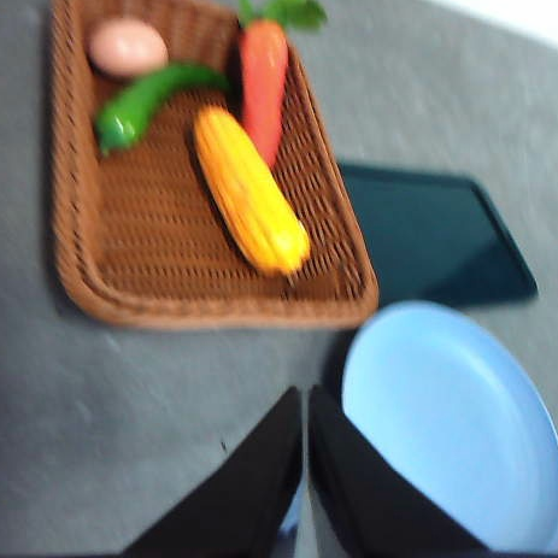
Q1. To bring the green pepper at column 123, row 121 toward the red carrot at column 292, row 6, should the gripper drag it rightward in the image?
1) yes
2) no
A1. 1)

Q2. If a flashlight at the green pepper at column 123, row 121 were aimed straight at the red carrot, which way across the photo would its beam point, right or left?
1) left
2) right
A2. 2)

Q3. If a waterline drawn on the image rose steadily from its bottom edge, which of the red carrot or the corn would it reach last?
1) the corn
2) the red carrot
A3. 2)

